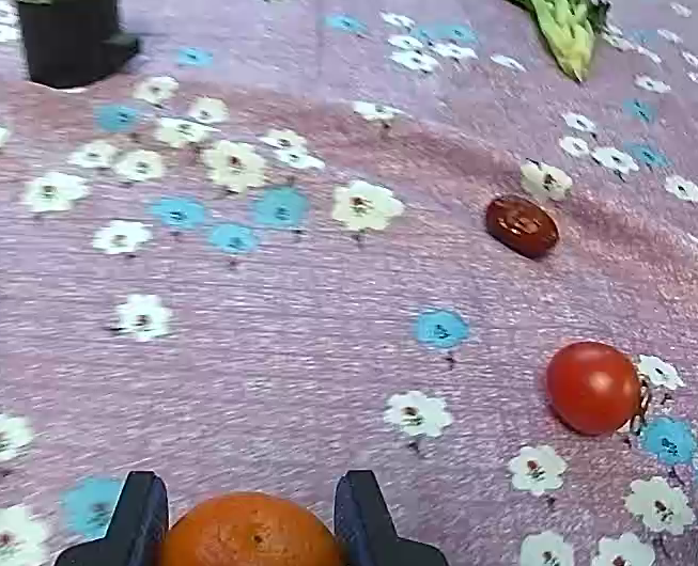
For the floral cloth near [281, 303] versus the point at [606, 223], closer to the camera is the floral cloth near [281, 303].
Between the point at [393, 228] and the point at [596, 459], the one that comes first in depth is the point at [596, 459].
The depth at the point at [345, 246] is 25.7 centimetres.
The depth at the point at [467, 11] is 44.4 centimetres.
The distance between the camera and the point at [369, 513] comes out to 10.3 centimetres.
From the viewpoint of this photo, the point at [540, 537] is 18.4 centimetres away.
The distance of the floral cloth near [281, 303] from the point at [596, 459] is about 12.3 centimetres.
